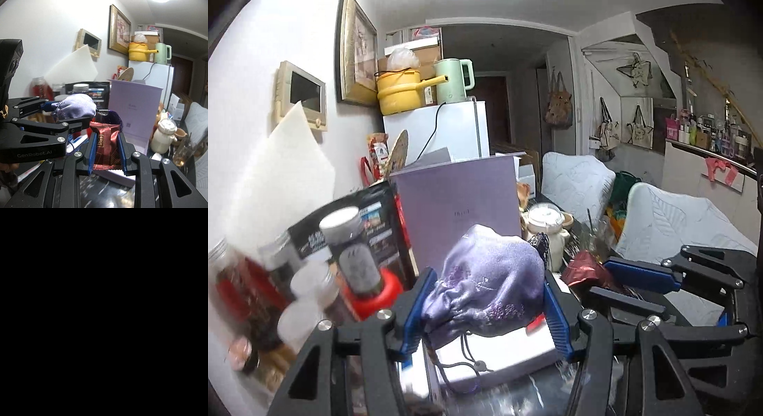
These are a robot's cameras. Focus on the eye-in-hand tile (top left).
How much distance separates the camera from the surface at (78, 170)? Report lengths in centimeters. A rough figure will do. Roughly 6 cm from the viewpoint.
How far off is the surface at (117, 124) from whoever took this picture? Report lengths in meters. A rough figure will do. Around 0.14 m.
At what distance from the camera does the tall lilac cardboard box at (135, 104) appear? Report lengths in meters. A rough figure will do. Somewhere near 0.40 m.
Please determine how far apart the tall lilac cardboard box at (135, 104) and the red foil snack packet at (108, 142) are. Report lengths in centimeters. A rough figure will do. It's about 32 cm.
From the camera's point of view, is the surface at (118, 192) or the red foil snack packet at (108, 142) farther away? The farther one is the surface at (118, 192).
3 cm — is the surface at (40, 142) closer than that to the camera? Nope.
